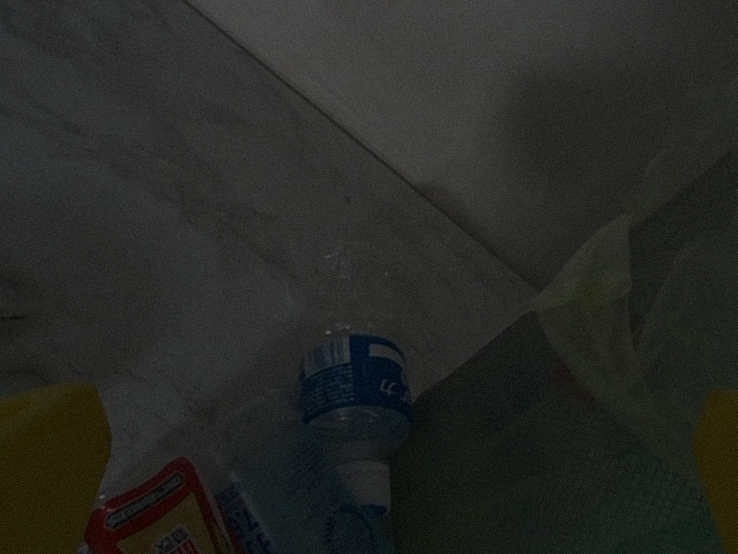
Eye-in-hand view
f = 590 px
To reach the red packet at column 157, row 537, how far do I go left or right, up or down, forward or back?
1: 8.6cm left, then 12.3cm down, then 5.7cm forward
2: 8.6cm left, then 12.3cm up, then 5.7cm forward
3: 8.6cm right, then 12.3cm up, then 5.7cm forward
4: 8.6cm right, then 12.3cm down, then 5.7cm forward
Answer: 1
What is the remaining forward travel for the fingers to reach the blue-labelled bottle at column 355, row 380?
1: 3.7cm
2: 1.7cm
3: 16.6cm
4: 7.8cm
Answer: 3
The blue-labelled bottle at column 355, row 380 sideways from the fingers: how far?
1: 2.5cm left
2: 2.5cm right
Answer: 1
